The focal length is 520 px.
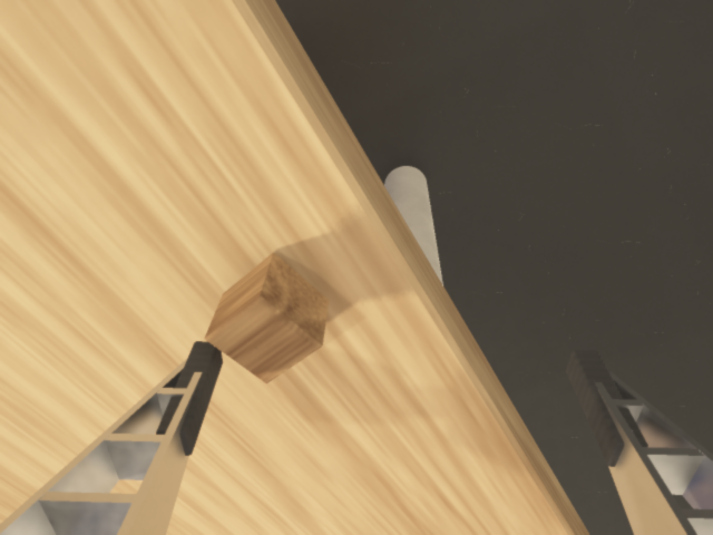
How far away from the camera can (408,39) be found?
0.952 meters

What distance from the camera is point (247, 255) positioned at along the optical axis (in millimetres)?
151

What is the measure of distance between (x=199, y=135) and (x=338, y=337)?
0.242ft

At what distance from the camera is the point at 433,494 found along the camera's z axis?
0.699ft

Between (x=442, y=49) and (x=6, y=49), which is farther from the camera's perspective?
(x=442, y=49)

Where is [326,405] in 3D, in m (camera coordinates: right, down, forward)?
(-0.010, 0.049, 0.185)

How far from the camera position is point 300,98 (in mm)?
126

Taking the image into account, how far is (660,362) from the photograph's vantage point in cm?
137.1

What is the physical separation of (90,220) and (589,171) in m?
1.102

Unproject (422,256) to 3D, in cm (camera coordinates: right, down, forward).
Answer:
(2.2, -0.4, 17.6)

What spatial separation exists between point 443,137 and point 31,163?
0.980 meters

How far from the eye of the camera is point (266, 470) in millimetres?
209

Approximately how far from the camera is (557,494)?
23.2 cm

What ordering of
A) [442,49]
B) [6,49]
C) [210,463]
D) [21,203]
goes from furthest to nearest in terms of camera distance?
[442,49] → [210,463] → [21,203] → [6,49]

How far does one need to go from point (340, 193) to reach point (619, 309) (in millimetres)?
1316

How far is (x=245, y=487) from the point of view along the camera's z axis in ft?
0.708

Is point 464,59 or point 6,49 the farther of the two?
point 464,59

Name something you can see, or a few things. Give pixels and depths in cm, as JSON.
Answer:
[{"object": "cube", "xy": [270, 320], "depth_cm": 13.4}]
